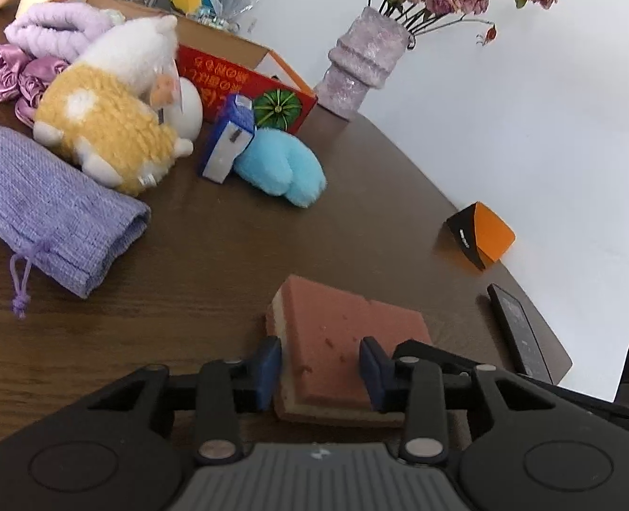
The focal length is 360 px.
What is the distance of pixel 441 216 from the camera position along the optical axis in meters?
0.58

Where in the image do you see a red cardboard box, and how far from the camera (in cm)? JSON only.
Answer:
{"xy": [239, 70], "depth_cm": 31.3}

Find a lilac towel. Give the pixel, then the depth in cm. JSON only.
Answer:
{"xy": [59, 27], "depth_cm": 17.4}

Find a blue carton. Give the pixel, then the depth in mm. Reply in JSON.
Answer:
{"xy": [230, 141], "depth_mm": 249}

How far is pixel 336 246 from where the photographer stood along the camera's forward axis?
30.4 cm

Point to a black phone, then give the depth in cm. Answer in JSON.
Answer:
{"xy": [519, 335], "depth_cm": 36.5}

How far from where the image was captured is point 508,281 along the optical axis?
0.54 meters

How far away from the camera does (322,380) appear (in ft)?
0.48

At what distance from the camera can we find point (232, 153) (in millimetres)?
255

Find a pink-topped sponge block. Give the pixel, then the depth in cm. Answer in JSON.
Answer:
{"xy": [348, 335], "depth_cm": 16.7}

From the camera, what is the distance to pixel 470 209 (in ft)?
1.75

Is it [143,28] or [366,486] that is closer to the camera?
[366,486]

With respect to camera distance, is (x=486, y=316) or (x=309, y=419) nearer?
(x=309, y=419)

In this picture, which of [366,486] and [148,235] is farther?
[148,235]

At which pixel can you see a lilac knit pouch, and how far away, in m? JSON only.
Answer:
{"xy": [36, 202], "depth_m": 0.119}

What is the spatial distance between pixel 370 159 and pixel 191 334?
487 millimetres

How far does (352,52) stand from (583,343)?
69.8 centimetres

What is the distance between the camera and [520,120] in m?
0.59

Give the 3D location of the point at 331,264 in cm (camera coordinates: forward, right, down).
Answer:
(27.6, 1.3, 0.7)

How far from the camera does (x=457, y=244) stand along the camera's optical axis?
507 mm

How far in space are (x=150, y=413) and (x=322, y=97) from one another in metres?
0.73

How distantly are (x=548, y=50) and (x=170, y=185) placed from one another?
0.75 m

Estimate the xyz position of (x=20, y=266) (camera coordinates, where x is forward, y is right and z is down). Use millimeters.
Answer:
(126, -141, 5)
